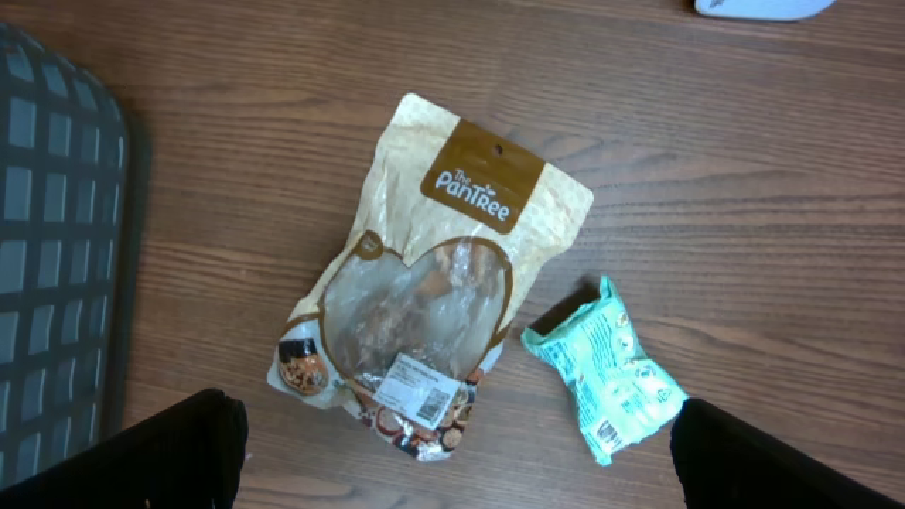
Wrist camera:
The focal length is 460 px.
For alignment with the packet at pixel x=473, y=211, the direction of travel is right.
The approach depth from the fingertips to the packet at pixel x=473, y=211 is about 218 millimeters.
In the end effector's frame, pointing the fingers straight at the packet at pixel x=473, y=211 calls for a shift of 13 millimeters right and 36 millimeters down.
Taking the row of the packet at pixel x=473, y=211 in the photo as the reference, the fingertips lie below it.
